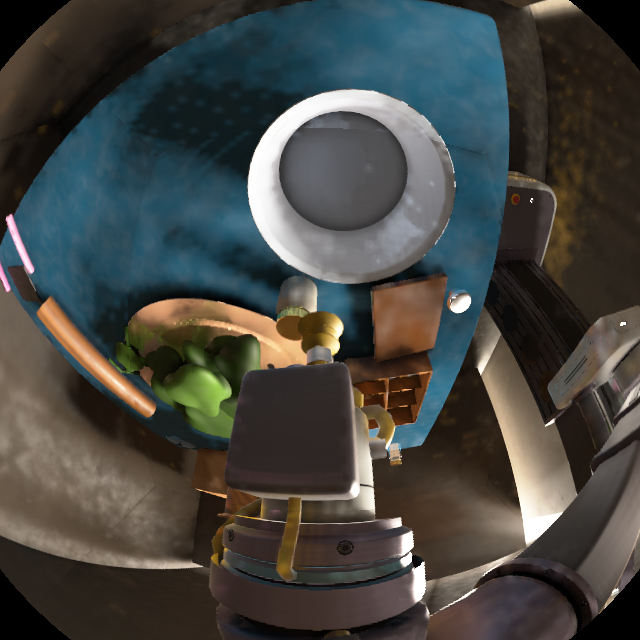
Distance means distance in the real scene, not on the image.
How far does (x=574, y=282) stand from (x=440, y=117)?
4.029 ft

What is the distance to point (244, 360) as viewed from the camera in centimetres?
39.0

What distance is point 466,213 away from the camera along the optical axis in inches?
11.25

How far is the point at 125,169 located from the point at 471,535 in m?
2.168

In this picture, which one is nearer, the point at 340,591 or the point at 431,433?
the point at 340,591

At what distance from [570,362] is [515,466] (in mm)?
1578

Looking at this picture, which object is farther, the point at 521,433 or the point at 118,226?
the point at 521,433

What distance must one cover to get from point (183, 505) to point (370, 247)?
2.035 meters

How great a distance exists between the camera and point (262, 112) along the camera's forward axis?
0.207 m

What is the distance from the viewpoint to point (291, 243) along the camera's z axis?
9.17 inches

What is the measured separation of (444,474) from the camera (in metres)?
1.302

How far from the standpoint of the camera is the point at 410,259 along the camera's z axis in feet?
0.717

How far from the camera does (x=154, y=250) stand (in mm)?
329

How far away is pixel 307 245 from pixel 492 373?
2.145 meters

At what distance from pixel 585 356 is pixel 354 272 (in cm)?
59.7

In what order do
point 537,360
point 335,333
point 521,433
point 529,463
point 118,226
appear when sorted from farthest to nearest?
1. point 521,433
2. point 529,463
3. point 537,360
4. point 118,226
5. point 335,333

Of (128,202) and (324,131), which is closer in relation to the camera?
(324,131)

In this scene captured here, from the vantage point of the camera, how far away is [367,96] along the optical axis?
122 mm

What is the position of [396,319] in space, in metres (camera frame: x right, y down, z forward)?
(0.129, -0.001, 0.400)

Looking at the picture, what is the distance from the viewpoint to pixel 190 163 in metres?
0.243

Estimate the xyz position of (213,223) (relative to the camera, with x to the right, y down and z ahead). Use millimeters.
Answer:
(-151, -137, 306)

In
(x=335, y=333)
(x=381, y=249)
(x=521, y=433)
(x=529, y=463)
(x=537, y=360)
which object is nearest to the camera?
(x=335, y=333)

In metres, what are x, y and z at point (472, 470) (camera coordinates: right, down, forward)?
(1.071, 1.057, 1.253)
